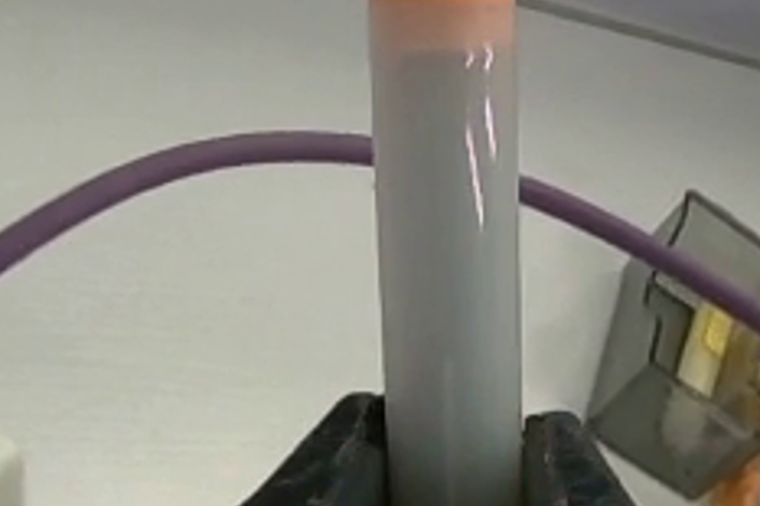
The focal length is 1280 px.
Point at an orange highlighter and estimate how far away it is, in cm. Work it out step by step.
Position in the image: (441, 1)
Edge pixels: (378, 224), (518, 220)
Span in the image = √((518 − 378)² + (224 − 220)²) = 140 px
Actual span ≈ 1.3 cm
Depth = focal length × actual span / span in the image = 1280 × 1.3 / 140 = 11.9 cm
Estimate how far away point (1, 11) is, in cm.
60.2
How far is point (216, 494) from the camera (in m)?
0.503
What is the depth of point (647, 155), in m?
0.854
